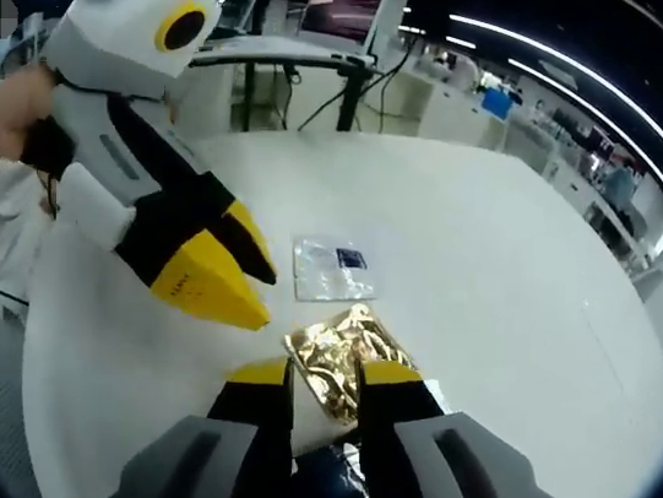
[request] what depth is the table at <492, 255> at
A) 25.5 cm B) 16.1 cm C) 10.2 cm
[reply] A) 25.5 cm
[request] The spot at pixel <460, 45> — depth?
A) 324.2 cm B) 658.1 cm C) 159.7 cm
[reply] A) 324.2 cm
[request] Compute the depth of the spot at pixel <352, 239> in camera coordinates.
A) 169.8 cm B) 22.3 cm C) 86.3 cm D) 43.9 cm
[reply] B) 22.3 cm
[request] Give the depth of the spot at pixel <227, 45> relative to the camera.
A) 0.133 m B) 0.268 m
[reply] B) 0.268 m
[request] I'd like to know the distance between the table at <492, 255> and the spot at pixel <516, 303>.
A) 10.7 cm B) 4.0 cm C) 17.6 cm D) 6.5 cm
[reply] D) 6.5 cm
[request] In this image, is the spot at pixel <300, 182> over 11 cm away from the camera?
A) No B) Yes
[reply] B) Yes
